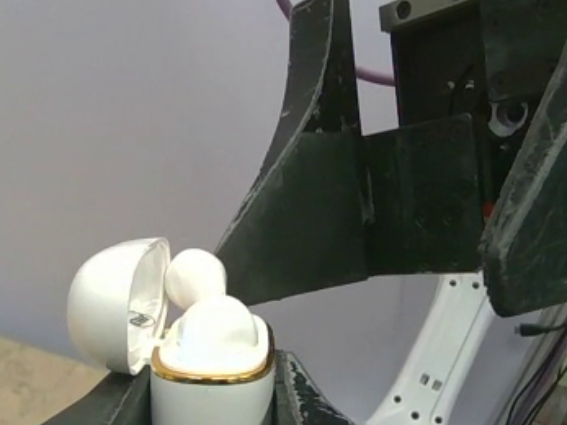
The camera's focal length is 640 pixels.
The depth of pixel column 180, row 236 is 73.2 centimetres.
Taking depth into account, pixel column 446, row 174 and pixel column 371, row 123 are 50.8 centimetres apart.
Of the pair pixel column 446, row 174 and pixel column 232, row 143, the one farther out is pixel column 232, row 143.
